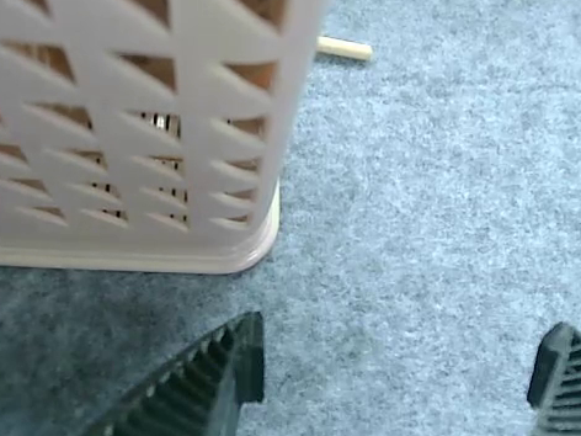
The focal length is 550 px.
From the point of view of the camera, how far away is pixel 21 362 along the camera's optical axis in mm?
161

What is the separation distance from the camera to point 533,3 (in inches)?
9.49

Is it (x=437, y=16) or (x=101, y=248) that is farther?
(x=437, y=16)

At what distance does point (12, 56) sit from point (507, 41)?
7.98 inches

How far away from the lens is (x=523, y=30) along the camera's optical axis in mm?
234

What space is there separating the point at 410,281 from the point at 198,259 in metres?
0.070

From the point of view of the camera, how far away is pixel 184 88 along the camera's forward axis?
3.68 inches

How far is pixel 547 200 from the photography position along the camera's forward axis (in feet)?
0.669

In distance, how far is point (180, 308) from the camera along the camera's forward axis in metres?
0.171

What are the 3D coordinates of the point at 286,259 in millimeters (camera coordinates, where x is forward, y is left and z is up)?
(182, 1, -14)

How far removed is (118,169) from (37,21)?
4.5 cm

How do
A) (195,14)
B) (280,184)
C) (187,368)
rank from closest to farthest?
(195,14)
(187,368)
(280,184)

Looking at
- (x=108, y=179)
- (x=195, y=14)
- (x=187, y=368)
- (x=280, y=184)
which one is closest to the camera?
(x=195, y=14)

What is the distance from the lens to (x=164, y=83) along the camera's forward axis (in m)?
0.095

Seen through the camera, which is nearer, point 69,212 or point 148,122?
point 148,122

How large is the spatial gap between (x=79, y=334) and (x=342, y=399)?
0.263 ft

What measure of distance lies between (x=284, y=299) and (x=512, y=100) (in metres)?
0.124

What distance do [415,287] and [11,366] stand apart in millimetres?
124

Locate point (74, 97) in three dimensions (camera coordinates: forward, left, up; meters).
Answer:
(0.097, 0.037, 0.021)

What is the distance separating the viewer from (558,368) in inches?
4.10

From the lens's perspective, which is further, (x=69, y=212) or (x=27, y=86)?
(x=69, y=212)

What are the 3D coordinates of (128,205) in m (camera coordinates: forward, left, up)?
(0.139, 0.040, 0.003)

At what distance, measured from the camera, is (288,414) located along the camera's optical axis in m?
0.164
